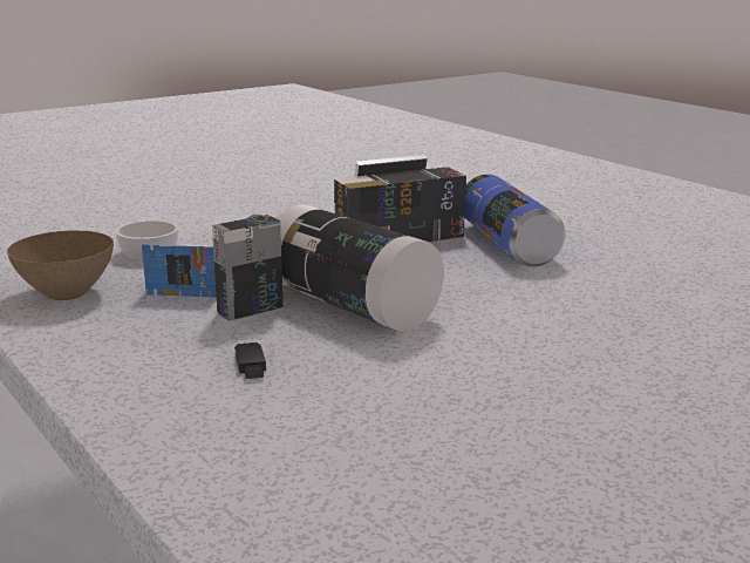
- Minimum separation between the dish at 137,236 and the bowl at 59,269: 4.4 cm
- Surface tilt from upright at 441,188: 0 degrees
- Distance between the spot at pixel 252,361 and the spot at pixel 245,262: 10.3 cm
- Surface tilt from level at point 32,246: 72 degrees
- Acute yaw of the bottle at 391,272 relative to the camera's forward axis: 45 degrees
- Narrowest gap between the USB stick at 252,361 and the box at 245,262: 5.7 cm
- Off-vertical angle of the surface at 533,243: 0 degrees
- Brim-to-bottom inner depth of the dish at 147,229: 1.7 cm
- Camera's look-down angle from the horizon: 21 degrees
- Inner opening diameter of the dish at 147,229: 5.0 cm
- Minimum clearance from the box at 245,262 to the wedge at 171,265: 3.0 cm
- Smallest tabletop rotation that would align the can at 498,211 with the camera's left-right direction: 75 degrees
